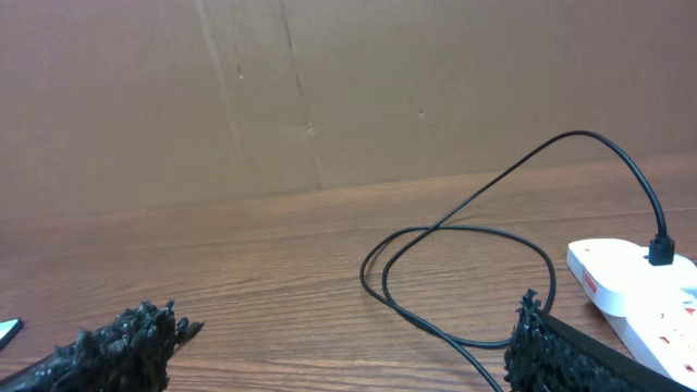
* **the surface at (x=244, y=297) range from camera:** 41.6 centimetres
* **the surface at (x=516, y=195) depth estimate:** 51.7 centimetres
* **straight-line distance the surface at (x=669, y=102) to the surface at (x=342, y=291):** 56.1 centimetres
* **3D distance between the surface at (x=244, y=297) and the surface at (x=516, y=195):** 40.2 centimetres
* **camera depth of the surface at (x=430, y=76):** 55.9 centimetres
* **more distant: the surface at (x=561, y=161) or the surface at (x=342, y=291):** The surface at (x=561, y=161)
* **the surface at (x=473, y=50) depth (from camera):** 53.5 centimetres
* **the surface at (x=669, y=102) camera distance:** 52.4 centimetres
